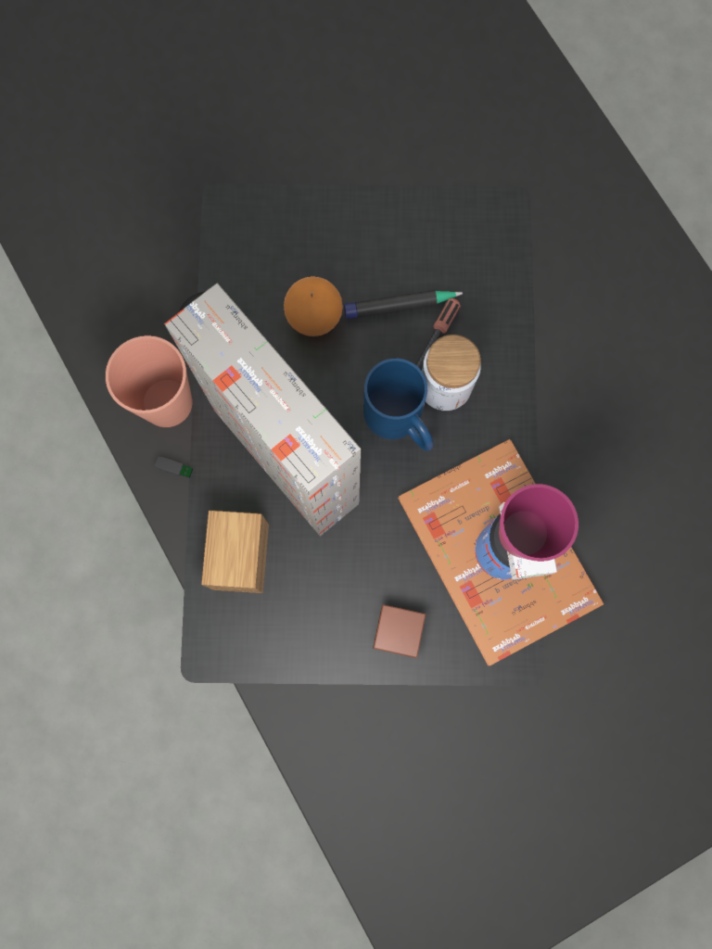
For the log: distance between the cup at [150, 381] and the block at [235, 551]? (Unit: millimetres)
Around 250 millimeters, point to point.
Find the distance between the cup at [150, 381] and the camera. (Unit: millimetres)
1079 millimeters.
In this picture, how far from the camera is the box at [269, 409]? (Unit: millimetres)
I'd say 781 millimeters.
